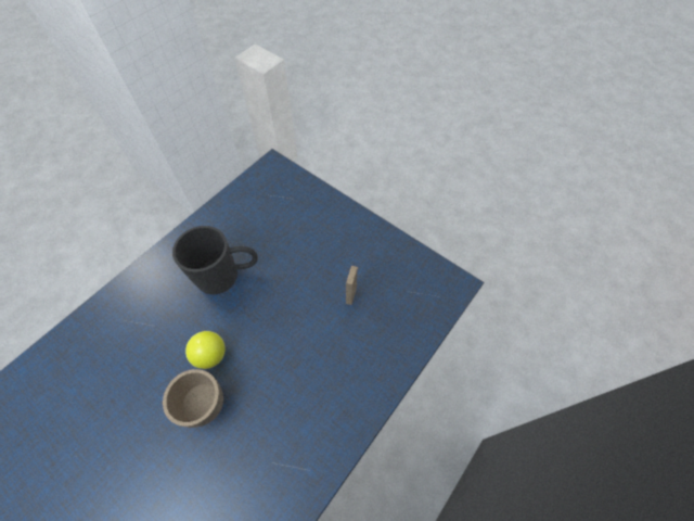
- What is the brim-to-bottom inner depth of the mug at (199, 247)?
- 0.091 metres
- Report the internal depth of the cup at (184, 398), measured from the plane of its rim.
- 0.048 metres
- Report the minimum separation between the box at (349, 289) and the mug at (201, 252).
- 0.160 metres
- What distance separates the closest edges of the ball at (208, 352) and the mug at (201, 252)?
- 0.076 metres
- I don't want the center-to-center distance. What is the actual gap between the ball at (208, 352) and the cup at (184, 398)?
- 0.009 metres
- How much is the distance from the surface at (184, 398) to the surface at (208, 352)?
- 0.083 metres
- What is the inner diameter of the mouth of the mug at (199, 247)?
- 0.077 metres
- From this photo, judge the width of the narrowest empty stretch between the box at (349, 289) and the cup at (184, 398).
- 0.234 metres
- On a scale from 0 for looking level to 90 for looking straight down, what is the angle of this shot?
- 60 deg
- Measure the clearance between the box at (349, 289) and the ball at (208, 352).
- 0.206 metres
